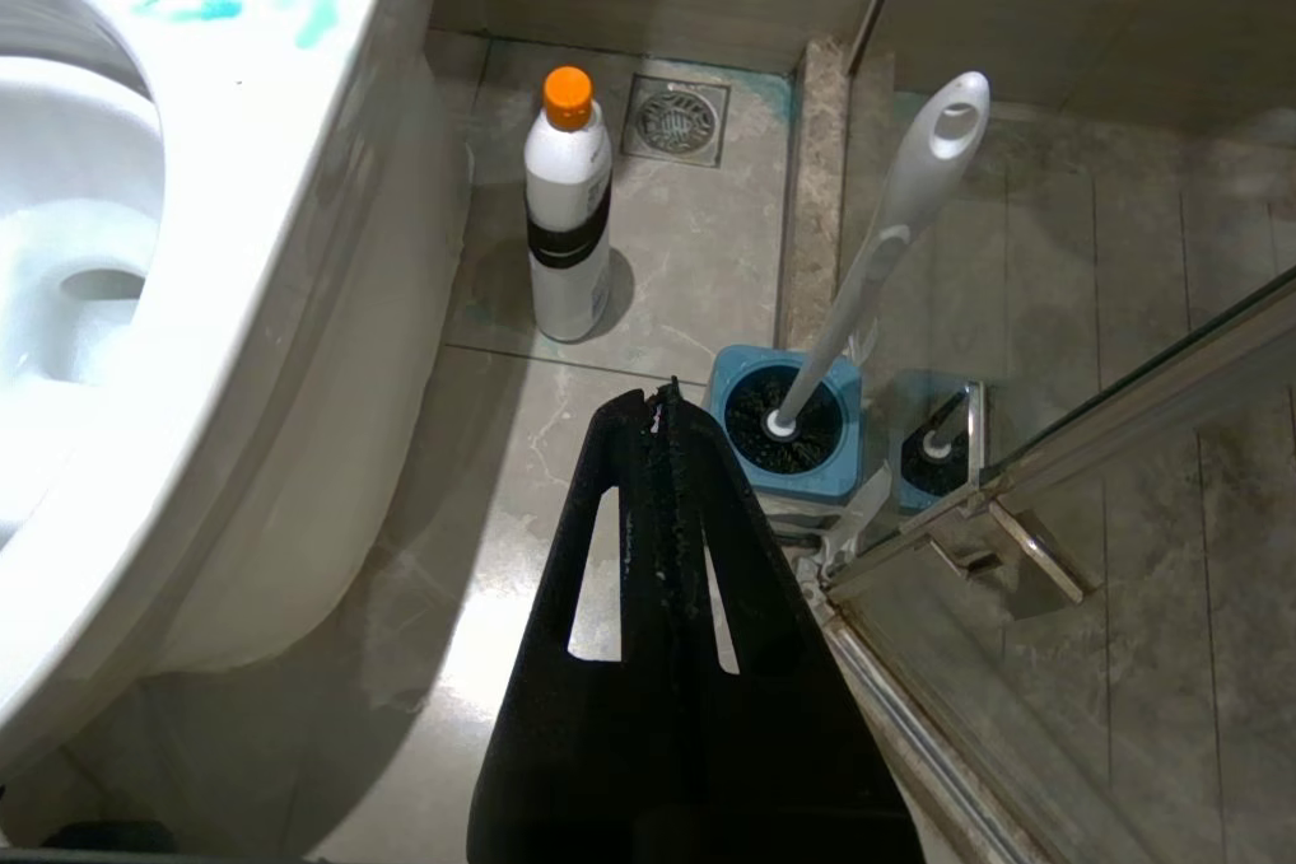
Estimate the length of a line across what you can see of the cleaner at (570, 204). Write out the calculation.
Physical size ≈ 6.3 cm
Opposite edges: (525, 204), (610, 204)
Apparent size = 610 − 525 = 85 px
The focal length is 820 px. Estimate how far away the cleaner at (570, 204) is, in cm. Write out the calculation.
Depth = focal length × physical size ÷ apparent size = 820 × 6.3 ÷ 85 = 60.8 cm
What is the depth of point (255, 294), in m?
0.316
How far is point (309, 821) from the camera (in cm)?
62.4
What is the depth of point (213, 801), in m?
0.628
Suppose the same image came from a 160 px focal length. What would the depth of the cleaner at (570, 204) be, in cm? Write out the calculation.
Depth = focal length × physical size ÷ apparent size = 160 × 6.3 ÷ 85 = 11.9 cm
